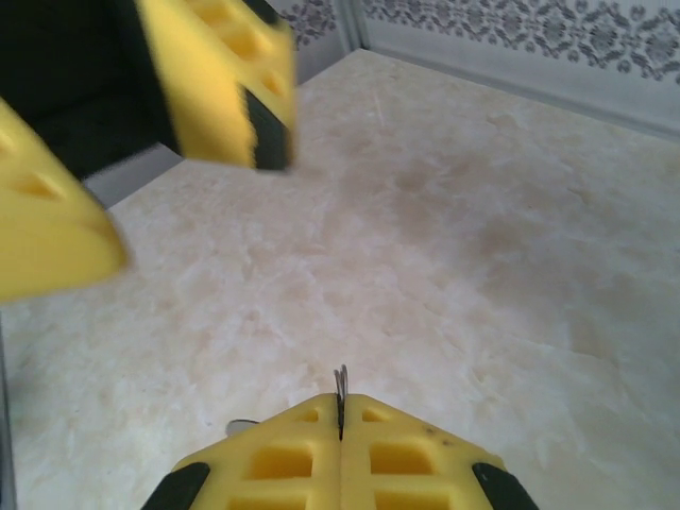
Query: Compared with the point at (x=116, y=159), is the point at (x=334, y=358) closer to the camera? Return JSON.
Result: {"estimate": false}
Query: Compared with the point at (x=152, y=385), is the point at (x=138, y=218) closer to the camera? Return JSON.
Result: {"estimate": false}
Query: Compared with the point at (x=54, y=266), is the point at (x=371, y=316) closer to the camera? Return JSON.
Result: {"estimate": false}
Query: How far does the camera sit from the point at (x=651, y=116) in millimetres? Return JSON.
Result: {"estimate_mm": 464}
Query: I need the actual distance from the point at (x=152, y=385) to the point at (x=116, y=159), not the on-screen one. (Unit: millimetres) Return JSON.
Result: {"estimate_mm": 327}
